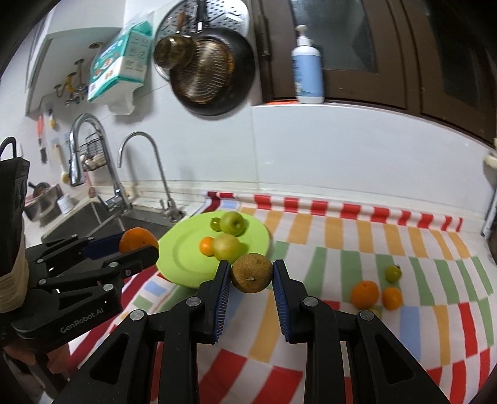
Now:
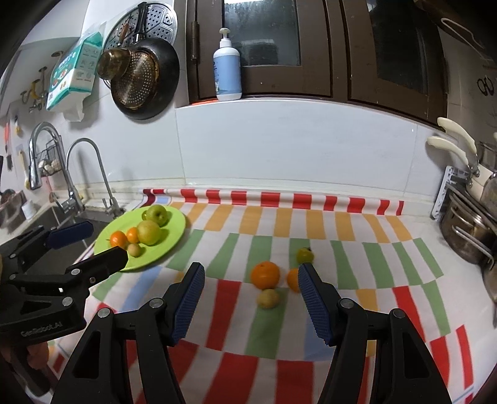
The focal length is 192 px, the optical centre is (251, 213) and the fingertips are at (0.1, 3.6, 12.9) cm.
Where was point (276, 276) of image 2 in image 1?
[376, 295]
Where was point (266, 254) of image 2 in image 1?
[358, 272]
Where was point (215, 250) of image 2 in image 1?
[306, 266]
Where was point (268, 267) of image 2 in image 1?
[370, 287]
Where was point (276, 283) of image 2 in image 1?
[374, 302]
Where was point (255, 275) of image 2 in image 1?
[356, 295]
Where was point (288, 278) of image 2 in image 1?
[382, 297]
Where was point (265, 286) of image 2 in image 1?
[364, 306]
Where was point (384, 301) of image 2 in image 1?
[453, 317]
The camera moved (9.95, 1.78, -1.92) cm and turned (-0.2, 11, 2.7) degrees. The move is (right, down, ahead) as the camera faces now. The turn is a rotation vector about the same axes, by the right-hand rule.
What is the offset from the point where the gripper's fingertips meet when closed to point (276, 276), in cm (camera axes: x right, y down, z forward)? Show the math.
Match in image 1: (376, 295)
Lens distortion: too large to triangulate
Depth by eye ~ 24.8 cm
Right of the camera ~ 3.4 cm
Down from the camera ~ 8.4 cm
Offset = (right, down, depth) - fingertips = (3.4, 8.4, 24.8) - (0.1, 3.6, 12.9) = (3.3, 4.8, 11.9) cm
Between the fingers? no
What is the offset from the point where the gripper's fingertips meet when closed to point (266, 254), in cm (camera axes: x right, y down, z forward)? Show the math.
Match in image 1: (358, 272)
Lens distortion: too large to triangulate
Depth by eye ~ 32.1 cm
Right of the camera ~ 2.7 cm
Down from the camera ~ 7.0 cm
Offset = (right, down, depth) - fingertips = (2.7, 7.0, 32.1) - (0.1, 3.6, 12.9) = (2.6, 3.4, 19.2) cm
Between the fingers? no
